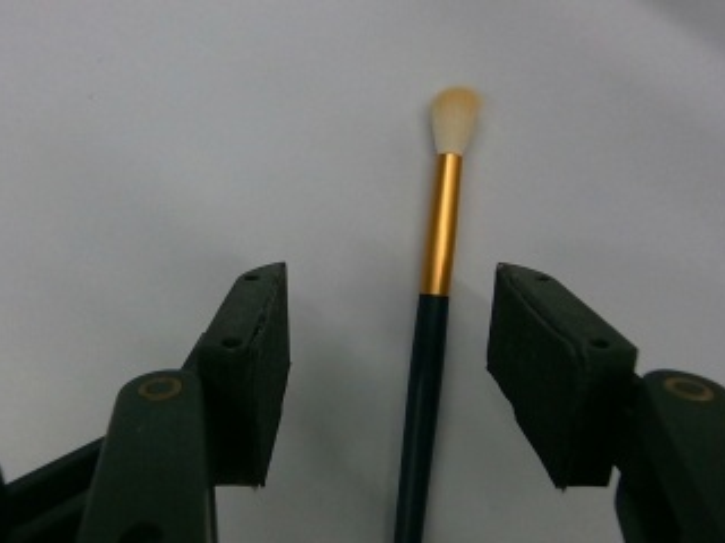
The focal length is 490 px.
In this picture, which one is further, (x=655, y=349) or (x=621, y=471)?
(x=655, y=349)

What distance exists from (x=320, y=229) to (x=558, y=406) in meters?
0.07

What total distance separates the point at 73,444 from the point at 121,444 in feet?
0.28

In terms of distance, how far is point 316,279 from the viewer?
0.13 metres

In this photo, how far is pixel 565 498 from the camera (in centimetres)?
12.6

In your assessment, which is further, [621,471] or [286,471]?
[286,471]

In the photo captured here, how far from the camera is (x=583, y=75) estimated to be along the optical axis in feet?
0.43

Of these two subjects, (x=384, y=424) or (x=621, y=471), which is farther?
(x=384, y=424)

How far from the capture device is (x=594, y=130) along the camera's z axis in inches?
5.10

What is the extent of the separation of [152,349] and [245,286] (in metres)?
0.05

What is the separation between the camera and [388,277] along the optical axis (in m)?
0.13

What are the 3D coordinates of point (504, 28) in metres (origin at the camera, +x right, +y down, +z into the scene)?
(0.037, -0.064, 0.130)

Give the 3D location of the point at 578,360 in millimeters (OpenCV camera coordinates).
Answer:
(30, 13, 70)

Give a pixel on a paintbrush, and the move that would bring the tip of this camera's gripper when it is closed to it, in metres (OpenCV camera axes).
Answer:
(424, 374), offset (0.010, 0.019, 0.010)

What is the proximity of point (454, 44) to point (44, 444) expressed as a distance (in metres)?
0.15

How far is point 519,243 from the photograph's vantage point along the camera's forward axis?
0.420 feet

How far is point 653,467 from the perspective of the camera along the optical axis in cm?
6.1

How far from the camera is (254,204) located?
0.13 m
